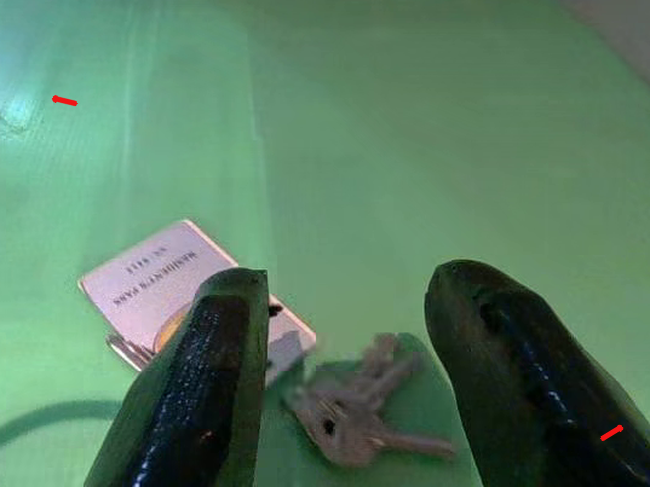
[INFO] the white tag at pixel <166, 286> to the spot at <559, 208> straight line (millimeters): 197
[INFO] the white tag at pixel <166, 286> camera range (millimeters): 196
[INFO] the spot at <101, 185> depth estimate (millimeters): 229
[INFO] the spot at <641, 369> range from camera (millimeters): 196
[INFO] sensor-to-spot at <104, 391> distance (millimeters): 166
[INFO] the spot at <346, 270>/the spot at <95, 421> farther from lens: spot at <346, 270>
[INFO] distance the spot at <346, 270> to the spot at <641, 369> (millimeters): 124
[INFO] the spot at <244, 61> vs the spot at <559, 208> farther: spot at <244, 61>
